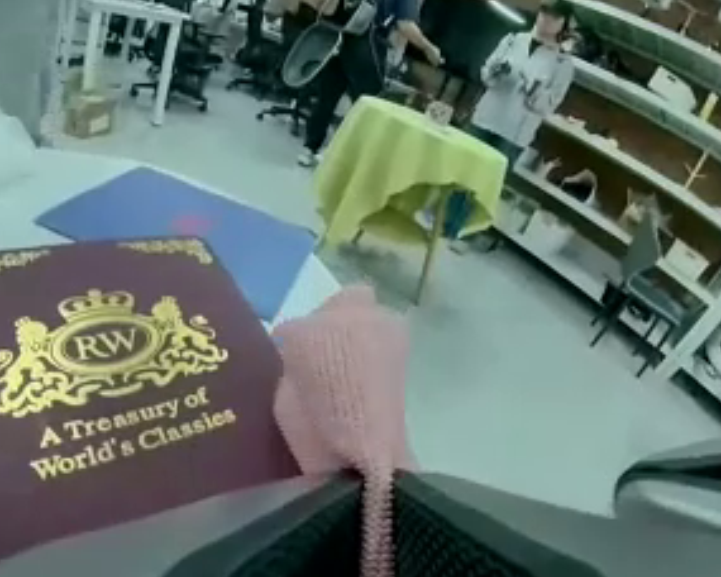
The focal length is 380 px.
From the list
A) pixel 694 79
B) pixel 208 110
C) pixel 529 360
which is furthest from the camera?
pixel 208 110

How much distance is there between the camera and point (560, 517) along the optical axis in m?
0.07

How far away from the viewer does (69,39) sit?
232.1cm

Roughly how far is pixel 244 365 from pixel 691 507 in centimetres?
17.9

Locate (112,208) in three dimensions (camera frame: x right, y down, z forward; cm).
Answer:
(-21.5, -6.8, 29.6)

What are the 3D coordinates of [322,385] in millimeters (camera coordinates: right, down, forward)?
(-11, 29, 113)

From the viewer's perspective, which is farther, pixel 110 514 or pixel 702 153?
pixel 702 153

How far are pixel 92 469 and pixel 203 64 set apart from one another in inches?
140.43

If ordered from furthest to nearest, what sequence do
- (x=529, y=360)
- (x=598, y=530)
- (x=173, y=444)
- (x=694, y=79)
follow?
1. (x=694, y=79)
2. (x=529, y=360)
3. (x=173, y=444)
4. (x=598, y=530)

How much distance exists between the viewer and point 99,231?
0.880 ft

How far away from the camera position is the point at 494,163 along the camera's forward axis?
47.87 inches

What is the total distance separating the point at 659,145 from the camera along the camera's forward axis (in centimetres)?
220.9

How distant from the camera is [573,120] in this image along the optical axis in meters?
2.35

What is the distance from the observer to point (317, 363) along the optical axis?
0.12 meters

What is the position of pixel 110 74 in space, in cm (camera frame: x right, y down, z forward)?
(-228.2, -192.9, 285.7)

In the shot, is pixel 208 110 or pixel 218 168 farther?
pixel 208 110

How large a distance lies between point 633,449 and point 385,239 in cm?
142.6

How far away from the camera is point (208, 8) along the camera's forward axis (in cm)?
302.5

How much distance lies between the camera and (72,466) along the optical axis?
106 millimetres

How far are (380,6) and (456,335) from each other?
1.95 m

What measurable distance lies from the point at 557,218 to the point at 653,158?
2.811 feet

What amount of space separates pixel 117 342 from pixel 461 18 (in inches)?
141.41

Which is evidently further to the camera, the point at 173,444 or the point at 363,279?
the point at 363,279
